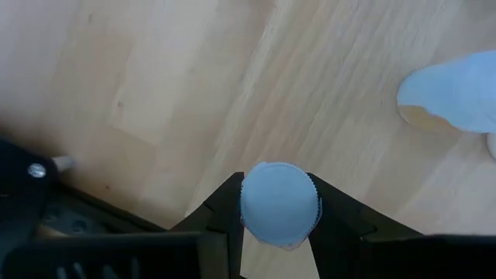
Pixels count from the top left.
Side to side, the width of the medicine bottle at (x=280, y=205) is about 0.027m.
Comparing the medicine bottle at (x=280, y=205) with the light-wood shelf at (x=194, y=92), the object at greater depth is the light-wood shelf.
